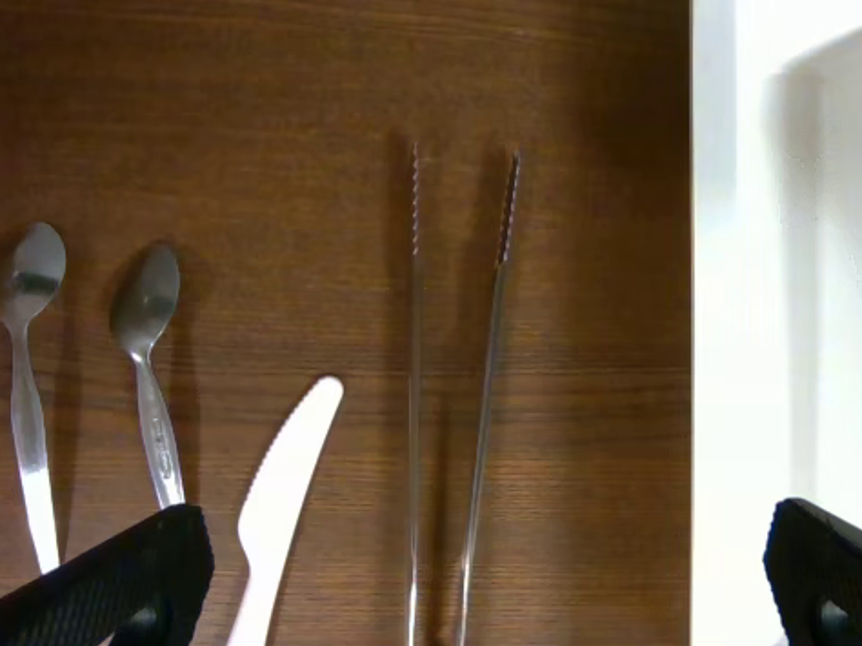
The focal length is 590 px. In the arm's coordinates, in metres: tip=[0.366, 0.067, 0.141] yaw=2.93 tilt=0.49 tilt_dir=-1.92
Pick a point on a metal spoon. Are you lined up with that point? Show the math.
Metal spoon: at (140, 312)
Spot straight below the gripper: (463, 418)
Offset right in the picture ≈ -0.129 m
Offset up in the picture ≈ 0.042 m
Picture right, in the arm's axes = (cos(yaw), sin(yaw)) = (cos(2.93), sin(2.93)) = (-0.978, 0.210)
Picture up, in the arm's axes = (-sin(yaw), cos(yaw)) = (-0.210, -0.978)
Move = offset right × picture right + offset up × picture up = -0.129 × (-0.978, 0.210) + 0.042 × (-0.210, -0.978) = (0.117, -0.068) m
Target = tip + move = (0.366, 0.067) + (0.117, -0.068) = (0.483, -0.001) m
Length of the move = √(0.117² + (-0.068)²) = 0.135 m
Lined up (within 0.02 m)? 0.135 ≥ 0.02, so no
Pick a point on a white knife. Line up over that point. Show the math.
White knife: at (275, 499)
Spot straight below the gripper: (463, 418)
Offset right in the picture ≈ -0.076 m
Offset up in the picture ≈ -0.033 m
Picture right, in the arm's axes = (cos(yaw), sin(yaw)) = (cos(2.93), sin(2.93)) = (-0.978, 0.210)
Picture up, in the arm's axes = (-sin(yaw), cos(yaw)) = (-0.210, -0.978)
Move = offset right × picture right + offset up × picture up = -0.076 × (-0.978, 0.210) + (-0.033) × (-0.210, -0.978) = (0.081, 0.016) m
Target = tip + move = (0.366, 0.067) + (0.081, 0.016) = (0.447, 0.083) m
Length of the move = √(0.081² + 0.016²) = 0.083 m
Lined up to begin with (within 0.02 m)? 0.083 ≥ 0.02, so no
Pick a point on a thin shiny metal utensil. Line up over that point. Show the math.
Thin shiny metal utensil: at (24, 281)
Spot straight below the gripper: (463, 418)
Offset right in the picture ≈ -0.173 m
Offset up in the picture ≈ 0.054 m
Picture right, in the arm's axes = (cos(yaw), sin(yaw)) = (cos(2.93), sin(2.93)) = (-0.978, 0.210)
Picture up, in the arm's axes = (-sin(yaw), cos(yaw)) = (-0.210, -0.978)
Move = offset right × picture right + offset up × picture up = -0.173 × (-0.978, 0.210) + 0.054 × (-0.210, -0.978) = (0.158, -0.089) m
Target = tip + move = (0.366, 0.067) + (0.158, -0.089) = (0.524, -0.022) m
Length of the move = √(0.158² + (-0.089)²) = 0.181 m
Lined up to begin with (within 0.02 m)? 0.181 ≥ 0.02, so no
